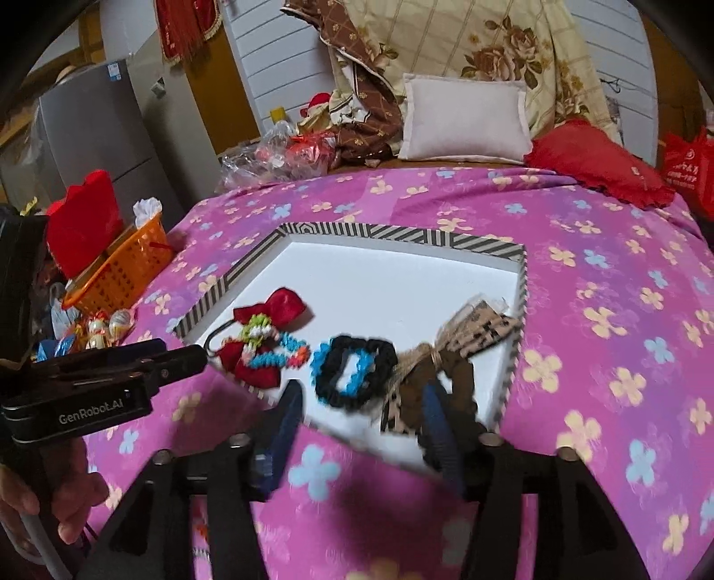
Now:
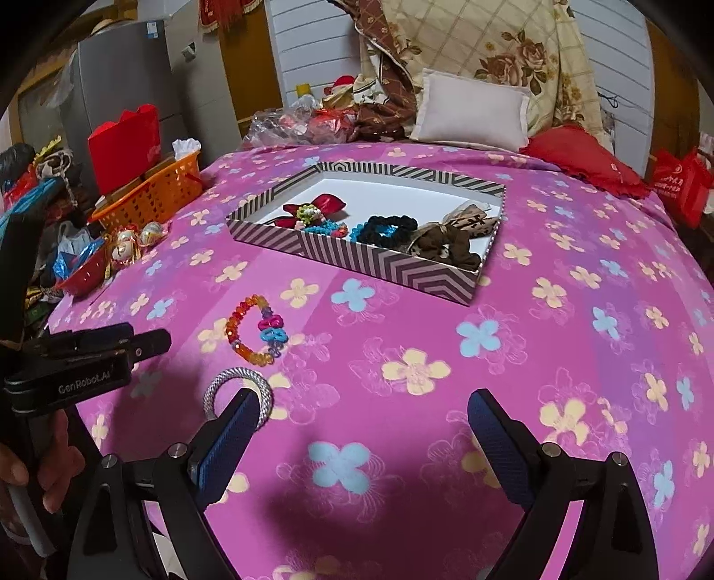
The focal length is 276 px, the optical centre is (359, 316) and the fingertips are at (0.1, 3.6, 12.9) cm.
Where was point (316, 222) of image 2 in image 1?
[268, 344]
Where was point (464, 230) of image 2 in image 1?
[467, 356]
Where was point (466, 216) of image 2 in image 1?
[470, 328]
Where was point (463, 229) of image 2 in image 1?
[466, 353]
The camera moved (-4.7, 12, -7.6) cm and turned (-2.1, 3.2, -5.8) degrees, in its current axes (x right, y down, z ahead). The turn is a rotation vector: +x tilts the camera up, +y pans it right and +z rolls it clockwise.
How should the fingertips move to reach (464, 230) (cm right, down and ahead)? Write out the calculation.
Same point in image 1: (467, 356)
Lens distortion: too large to triangulate
Depth by eye ≈ 25.6 cm
Right of the camera ≈ 10.7 cm
Down from the camera ≈ -8.8 cm
Offset = (right, down, depth) - fingertips = (10.7, -8.8, 25.6) - (0.1, 3.6, 12.9) = (10.6, -12.4, 12.7) cm
Is that point where the fingertips would close? no
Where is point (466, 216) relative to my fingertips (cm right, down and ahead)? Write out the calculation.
Same point in image 1: (470, 328)
Lens distortion: too large to triangulate
Depth by eye ≈ 27.5 cm
Right of the camera ≈ 11.8 cm
Down from the camera ≈ -11.1 cm
Offset = (right, down, depth) - fingertips = (11.8, -11.1, 27.5) - (0.1, 3.6, 12.9) = (11.7, -14.7, 14.6) cm
Is that point where the fingertips would close? no
